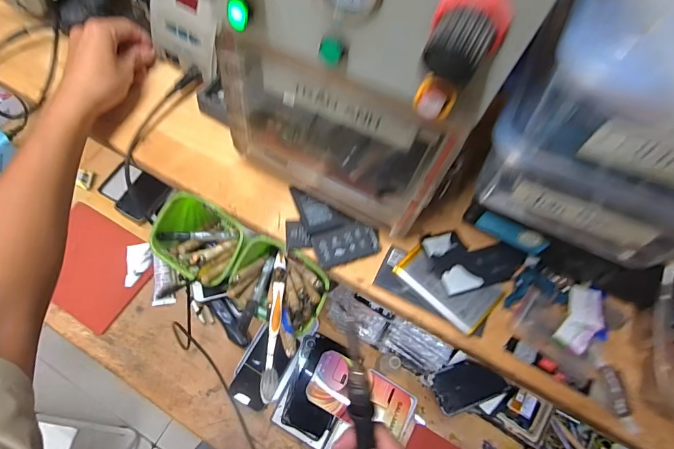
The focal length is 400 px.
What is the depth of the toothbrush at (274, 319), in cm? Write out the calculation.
Edges: (278, 253), (268, 404)
Actual size parallel to the image plane: about 16.5 cm
Apparent size = sqrt((278 - 268)^2 + (404 - 253)^2) = 151 px
Depth = focal length * actual size / apparent size = 400 * 16.5 / 151 = 43.7 cm
